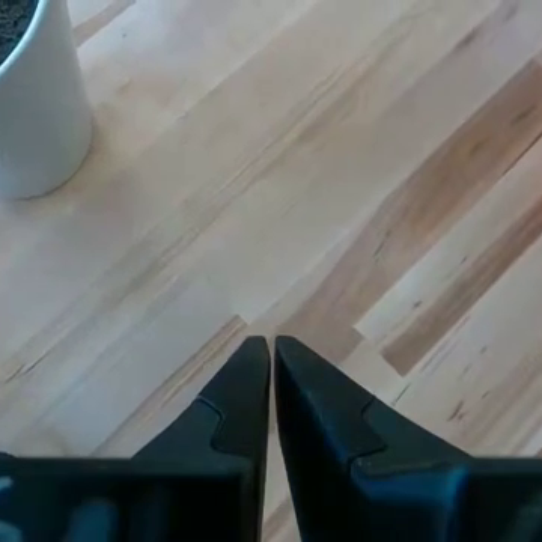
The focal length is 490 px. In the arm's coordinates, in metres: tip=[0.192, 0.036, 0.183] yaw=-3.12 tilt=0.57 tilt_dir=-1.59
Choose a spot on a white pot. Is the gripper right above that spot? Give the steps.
White pot: pixel (5, 137)
Where the gripper would land: (241, 375)
Gap right in the image ≈ -0.111 m
Gap up in the image ≈ 0.105 m
Image right, in the arm's axes = (cos(yaw), sin(yaw)) = (cos(-3.12), sin(-3.12)) = (-1.000, -0.022)
Image up, in the arm's axes = (-sin(yaw), cos(yaw)) = (0.022, -1.000)
Move = gap right · image right + gap up · image up = -0.111 · (-1.000, -0.022) + 0.105 · (0.022, -1.000) = (0.113, -0.103) m
Goal = tip + move = (0.192, 0.036) + (0.113, -0.103) = (0.305, -0.067) m
Distance to move = √(0.113² + (-0.103)²) = 0.153 m
Lined up (within 0.02 m)? 0.153 ≥ 0.02, so no
